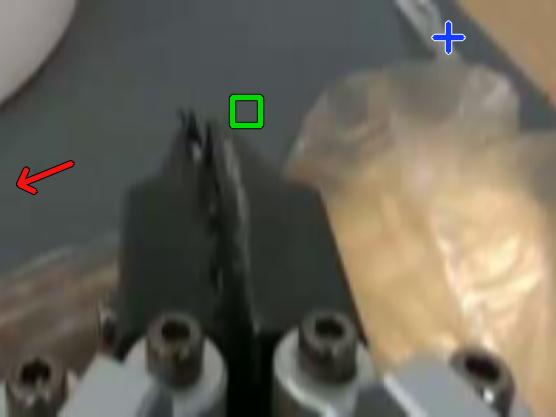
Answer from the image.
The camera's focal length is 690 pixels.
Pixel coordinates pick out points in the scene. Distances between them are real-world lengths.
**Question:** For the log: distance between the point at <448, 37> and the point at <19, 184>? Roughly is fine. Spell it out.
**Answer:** one hundred eighty-five millimetres

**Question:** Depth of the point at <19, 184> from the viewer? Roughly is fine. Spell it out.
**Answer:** two hundred millimetres

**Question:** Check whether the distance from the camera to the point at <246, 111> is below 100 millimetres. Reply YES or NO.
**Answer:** NO

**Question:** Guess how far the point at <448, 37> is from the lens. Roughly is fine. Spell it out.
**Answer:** three hundred two millimetres

